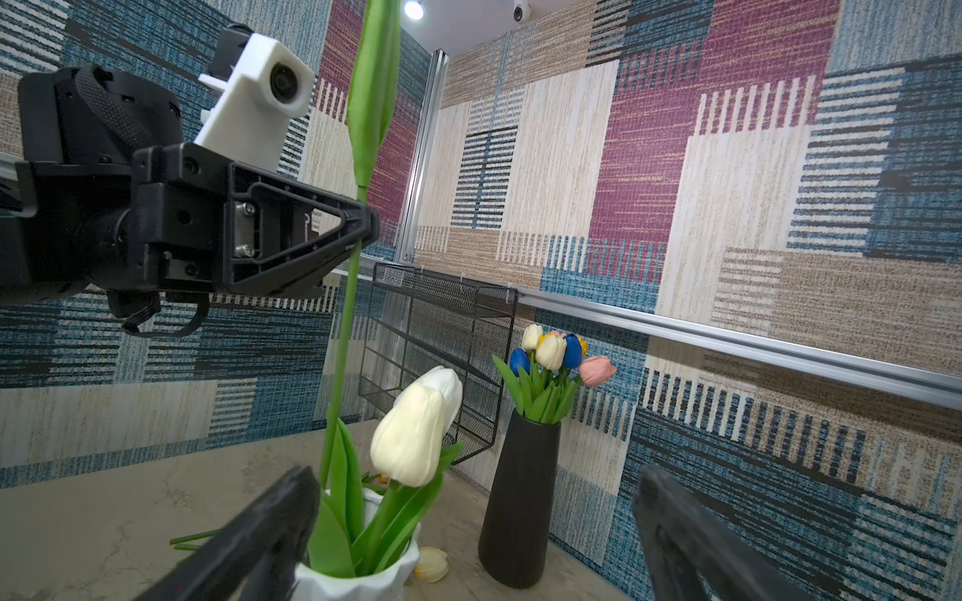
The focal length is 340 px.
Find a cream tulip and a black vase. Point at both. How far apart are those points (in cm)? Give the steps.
Cream tulip: pixel (532, 332), depth ≈ 52.1 cm
Black vase: pixel (512, 545), depth ≈ 46.9 cm
Gap across the image ≈ 27.4 cm
Depth gap = 52.1 − 46.9 = 5.2 cm
Straight-line distance = √(gap across the image² + depth gap²) = √(27.4² + 5.2²) = 27.9 cm
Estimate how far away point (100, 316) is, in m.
0.539
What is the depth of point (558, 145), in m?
0.679
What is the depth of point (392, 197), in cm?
90.5
